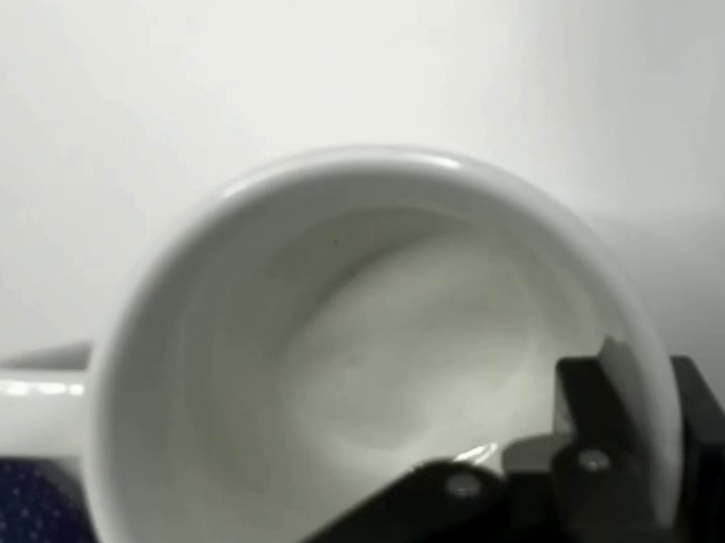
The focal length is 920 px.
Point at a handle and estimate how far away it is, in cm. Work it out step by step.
Position in the image: (8, 407)
Edge pixels: (10, 456), (12, 368)
Span in pixels = sqrt((12 - 10)^2 + (456 - 368)^2) = 88 px
Physical span ≈ 1.5 cm
Depth = focal length * physical span / span in pixels = 920 * 1.5 / 88 = 15.7 cm
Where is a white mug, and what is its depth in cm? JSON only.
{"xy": [361, 302], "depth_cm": 21.5}
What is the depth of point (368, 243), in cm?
20.3
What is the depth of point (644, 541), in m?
0.101
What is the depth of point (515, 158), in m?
0.223
